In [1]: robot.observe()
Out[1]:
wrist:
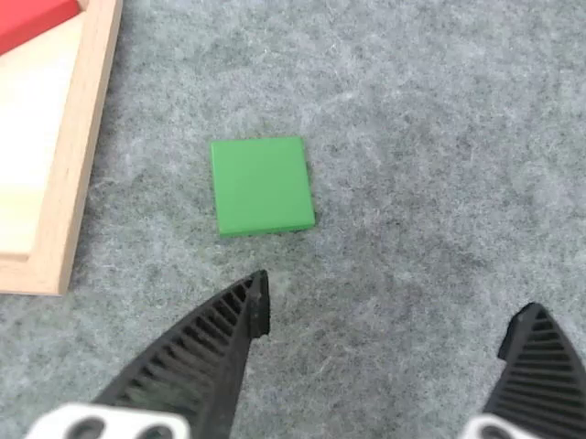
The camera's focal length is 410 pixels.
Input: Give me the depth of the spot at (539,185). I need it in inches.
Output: 7.3 in
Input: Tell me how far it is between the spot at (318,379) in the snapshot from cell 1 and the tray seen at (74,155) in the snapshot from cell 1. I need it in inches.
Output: 4.6 in
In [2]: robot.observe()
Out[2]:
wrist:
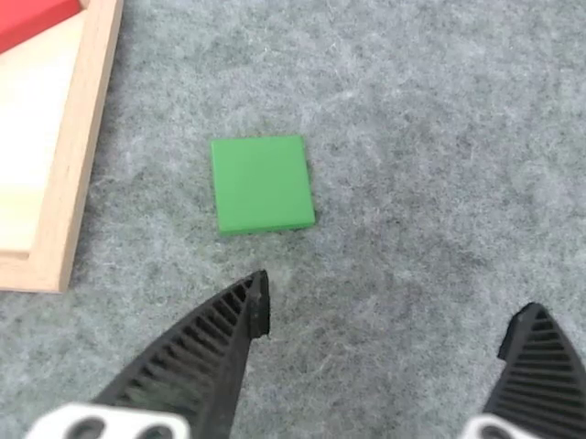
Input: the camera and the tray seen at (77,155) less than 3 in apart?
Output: no
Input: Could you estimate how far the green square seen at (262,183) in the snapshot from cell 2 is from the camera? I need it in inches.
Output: 6.2 in
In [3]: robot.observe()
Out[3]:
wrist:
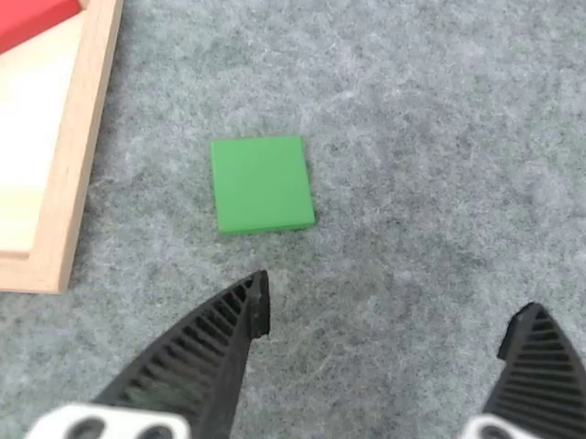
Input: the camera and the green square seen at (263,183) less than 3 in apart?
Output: no
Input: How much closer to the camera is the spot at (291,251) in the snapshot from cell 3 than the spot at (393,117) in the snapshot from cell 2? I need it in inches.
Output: 1.0 in
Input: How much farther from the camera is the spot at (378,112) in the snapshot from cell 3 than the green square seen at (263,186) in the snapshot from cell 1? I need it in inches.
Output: 1.0 in
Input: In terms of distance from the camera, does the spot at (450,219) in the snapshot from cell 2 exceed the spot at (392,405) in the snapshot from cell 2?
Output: yes
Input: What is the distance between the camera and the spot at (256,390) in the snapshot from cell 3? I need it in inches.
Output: 5.7 in
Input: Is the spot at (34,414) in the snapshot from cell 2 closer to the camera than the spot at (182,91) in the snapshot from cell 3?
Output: yes
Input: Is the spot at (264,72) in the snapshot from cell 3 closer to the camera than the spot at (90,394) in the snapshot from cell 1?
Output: no
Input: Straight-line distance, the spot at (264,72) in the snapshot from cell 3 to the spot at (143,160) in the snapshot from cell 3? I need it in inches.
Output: 2.5 in
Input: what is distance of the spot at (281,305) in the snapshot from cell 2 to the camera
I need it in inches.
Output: 6.1 in
